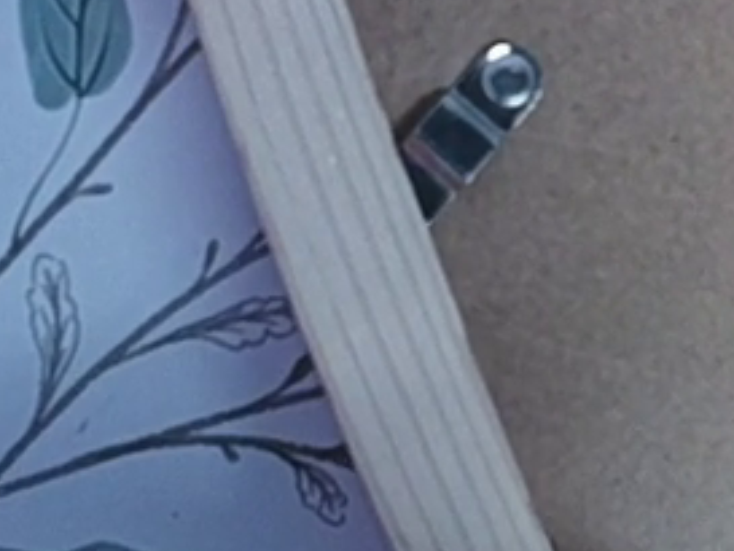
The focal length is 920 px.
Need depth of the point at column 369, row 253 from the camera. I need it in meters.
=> Close to 0.094m.
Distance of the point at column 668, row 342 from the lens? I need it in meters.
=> That's 0.105m.
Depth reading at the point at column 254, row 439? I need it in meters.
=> It's about 0.103m away.
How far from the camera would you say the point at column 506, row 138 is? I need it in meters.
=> 0.104m.
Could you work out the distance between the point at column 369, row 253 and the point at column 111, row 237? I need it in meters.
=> Straight line: 0.030m.
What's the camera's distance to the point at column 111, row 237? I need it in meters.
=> The camera is 0.101m from the point at column 111, row 237.
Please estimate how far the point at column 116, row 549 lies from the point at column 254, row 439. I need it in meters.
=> It's about 0.021m.
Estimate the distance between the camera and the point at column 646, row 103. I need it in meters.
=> 0.105m.
